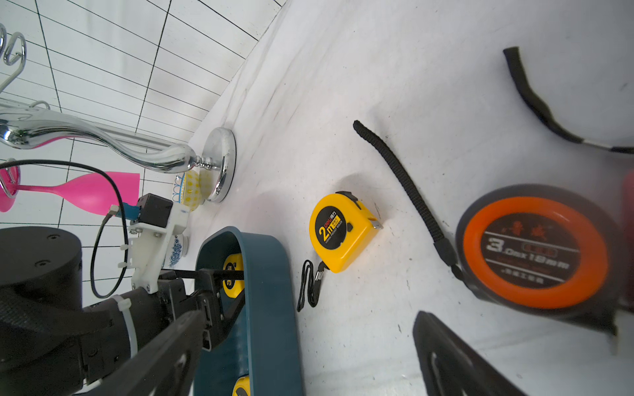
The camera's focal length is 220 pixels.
### Along the approach direction, how far is the dark teal storage box seen at <258, 351> past the fingertips (centimetres)? Number only.
6.2

### How far is the tape measure seen at <344, 227> beyond where the jaws currently end, along the gripper axis (centimetres)? Number only.
9.2

### Teleop check — nudging the hand 20cm forward, would it still be short of the black strap seen at <531, 99>? Return a boolean.
false

### Looking at the image, is the dark teal storage box seen at <258, 351> situated on the gripper's left or right?
left

### Relative to my fingertips, how far to the side is the black strap seen at <531, 99> (centimetres)?
12.4 to the right

### What vertical correction in the tool frame aligns the tool tip with the dark teal storage box seen at <258, 351> (centimetres)?
12.3 down

